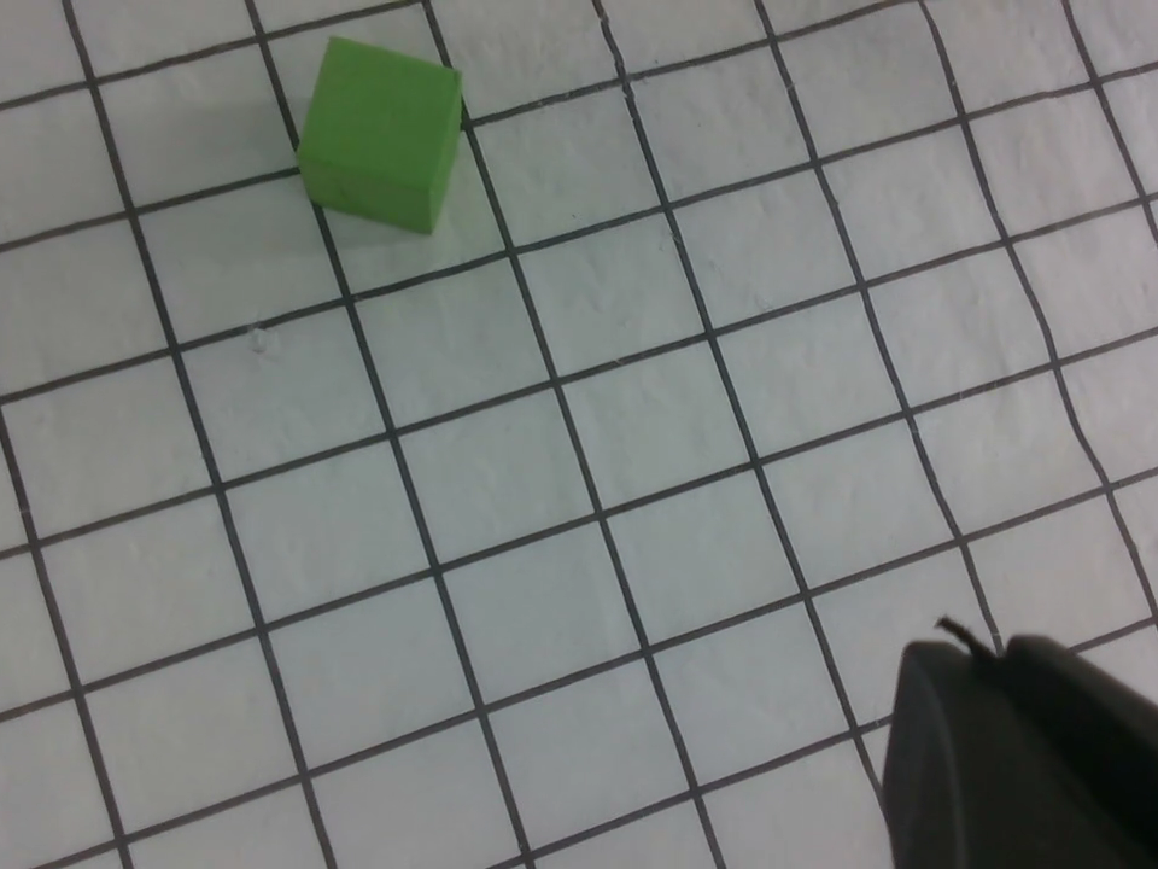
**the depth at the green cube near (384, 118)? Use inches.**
around 11.0 in

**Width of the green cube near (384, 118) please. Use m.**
around 0.038 m

